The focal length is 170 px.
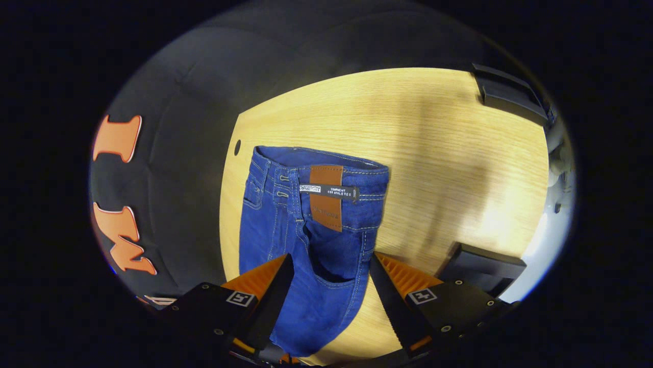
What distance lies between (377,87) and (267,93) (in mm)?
555

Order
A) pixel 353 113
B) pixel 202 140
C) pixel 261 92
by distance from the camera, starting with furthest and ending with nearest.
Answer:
pixel 261 92 > pixel 202 140 > pixel 353 113

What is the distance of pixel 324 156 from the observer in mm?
185

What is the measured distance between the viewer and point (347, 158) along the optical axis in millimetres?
164

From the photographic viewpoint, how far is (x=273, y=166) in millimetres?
242

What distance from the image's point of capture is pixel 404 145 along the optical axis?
0.424 ft

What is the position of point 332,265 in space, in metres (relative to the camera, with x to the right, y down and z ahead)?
(0.004, 0.080, 0.136)

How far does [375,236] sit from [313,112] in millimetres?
196

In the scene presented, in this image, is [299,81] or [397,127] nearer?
[397,127]

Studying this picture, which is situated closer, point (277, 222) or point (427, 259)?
point (427, 259)

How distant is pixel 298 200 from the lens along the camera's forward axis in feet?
0.530

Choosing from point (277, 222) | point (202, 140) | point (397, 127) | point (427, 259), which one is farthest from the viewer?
point (202, 140)

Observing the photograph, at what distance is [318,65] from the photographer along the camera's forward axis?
1.560 ft

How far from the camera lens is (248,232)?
1.024ft

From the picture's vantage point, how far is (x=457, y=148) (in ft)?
0.322

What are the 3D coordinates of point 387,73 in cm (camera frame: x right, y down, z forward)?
(7.0, -15.2, 13.7)

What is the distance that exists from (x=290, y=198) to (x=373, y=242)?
3.83 inches

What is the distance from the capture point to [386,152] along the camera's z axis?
0.140m

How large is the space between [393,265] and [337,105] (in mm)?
205

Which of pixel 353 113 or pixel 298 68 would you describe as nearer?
pixel 353 113

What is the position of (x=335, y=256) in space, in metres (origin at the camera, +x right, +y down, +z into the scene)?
(0.007, 0.069, 0.134)

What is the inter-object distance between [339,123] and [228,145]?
54.5 cm

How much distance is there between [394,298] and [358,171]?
0.104m
